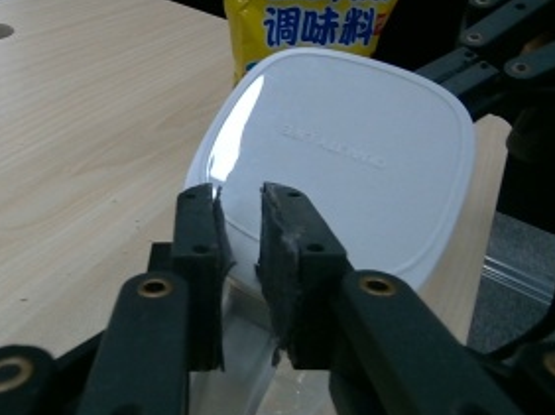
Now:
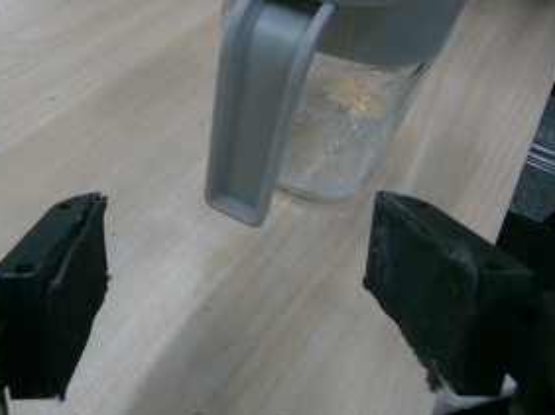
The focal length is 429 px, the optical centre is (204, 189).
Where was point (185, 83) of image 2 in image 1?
hidden
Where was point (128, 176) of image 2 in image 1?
hidden
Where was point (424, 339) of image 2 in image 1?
on the gripper
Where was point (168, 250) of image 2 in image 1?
out of view
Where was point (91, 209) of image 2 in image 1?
on the gripper
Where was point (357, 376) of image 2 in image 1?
out of view
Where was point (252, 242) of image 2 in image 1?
out of view
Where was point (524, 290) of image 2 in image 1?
on the gripper
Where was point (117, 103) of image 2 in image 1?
[87, 305]
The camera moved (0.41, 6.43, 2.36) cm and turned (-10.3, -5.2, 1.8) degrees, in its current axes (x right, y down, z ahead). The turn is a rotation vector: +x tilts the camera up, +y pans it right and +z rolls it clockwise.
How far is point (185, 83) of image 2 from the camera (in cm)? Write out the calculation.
In image 1: hidden, so can't triangulate
Depth ≈ 22.6 cm
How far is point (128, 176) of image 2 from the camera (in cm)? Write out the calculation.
In image 1: hidden, so can't triangulate
Depth ≈ 18.4 cm
